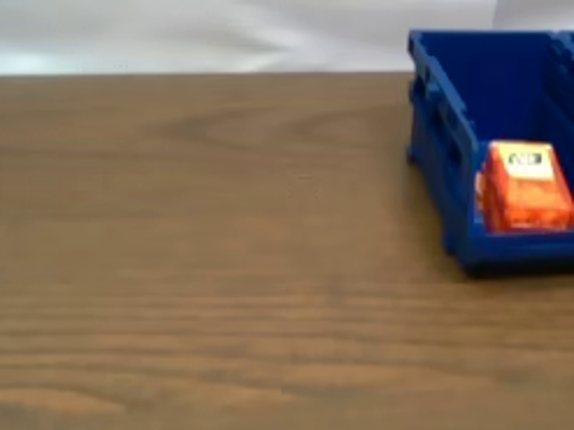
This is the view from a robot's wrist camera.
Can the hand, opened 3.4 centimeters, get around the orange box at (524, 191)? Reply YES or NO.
NO
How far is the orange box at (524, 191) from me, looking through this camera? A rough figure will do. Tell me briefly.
The estimated depth of the orange box at (524, 191) from the camera is 0.39 meters.
